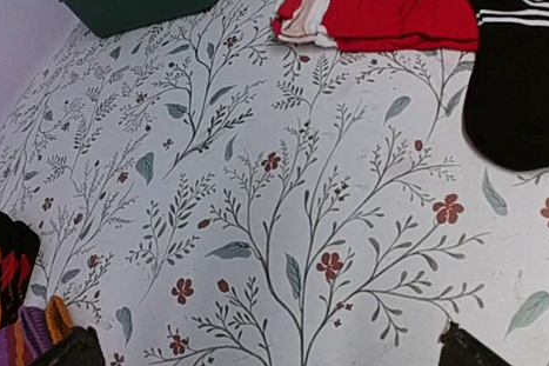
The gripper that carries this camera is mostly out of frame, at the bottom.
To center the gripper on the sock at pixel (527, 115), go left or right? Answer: right
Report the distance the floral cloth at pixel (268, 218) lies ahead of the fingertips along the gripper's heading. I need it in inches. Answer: roughly 5.7 in
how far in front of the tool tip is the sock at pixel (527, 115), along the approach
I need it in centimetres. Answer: roughly 13.5 cm
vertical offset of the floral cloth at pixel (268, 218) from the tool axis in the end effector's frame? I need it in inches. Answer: 2.2 in down
